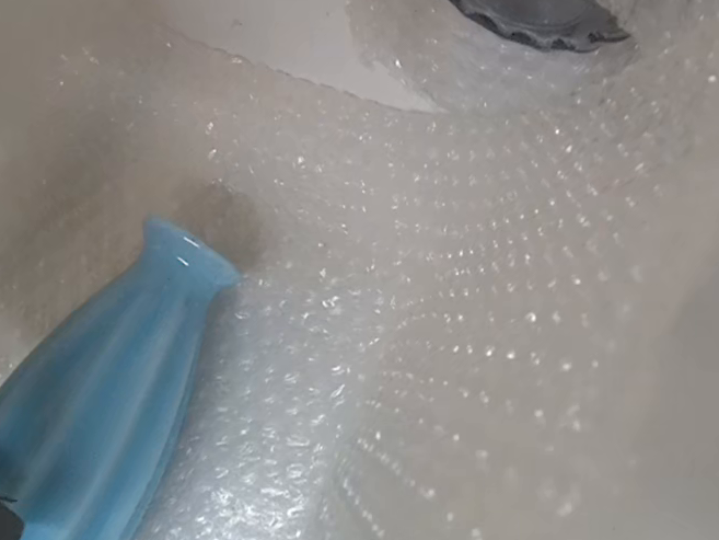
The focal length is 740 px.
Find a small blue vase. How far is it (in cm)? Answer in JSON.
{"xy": [68, 445], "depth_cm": 24.0}
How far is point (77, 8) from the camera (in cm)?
33.5
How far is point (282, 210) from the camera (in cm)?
29.4
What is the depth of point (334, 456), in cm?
26.0
